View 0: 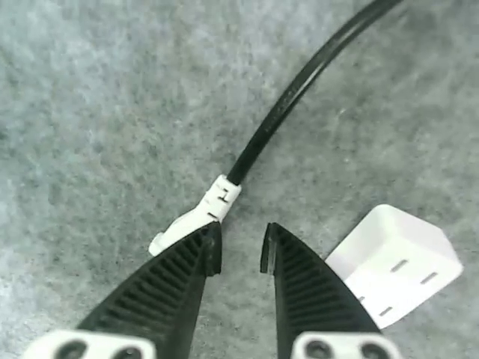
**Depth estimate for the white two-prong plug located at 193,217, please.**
13.4 centimetres

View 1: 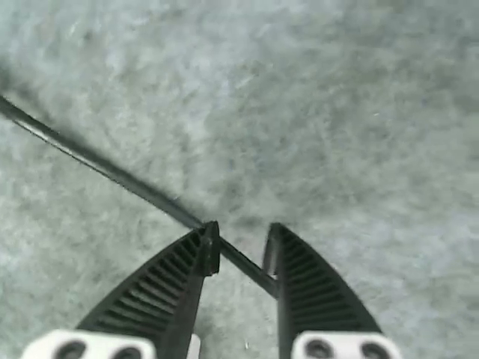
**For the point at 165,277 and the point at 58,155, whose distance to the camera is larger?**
the point at 58,155

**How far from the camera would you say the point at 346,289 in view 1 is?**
9.3 centimetres

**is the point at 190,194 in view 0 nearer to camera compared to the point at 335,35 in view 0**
no

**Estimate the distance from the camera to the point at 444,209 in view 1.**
12.7 centimetres

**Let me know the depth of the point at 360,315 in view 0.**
8.5 centimetres

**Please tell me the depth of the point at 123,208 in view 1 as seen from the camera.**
15.0 centimetres

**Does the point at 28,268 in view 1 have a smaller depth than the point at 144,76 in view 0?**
no

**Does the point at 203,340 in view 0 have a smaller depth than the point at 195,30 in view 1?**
no

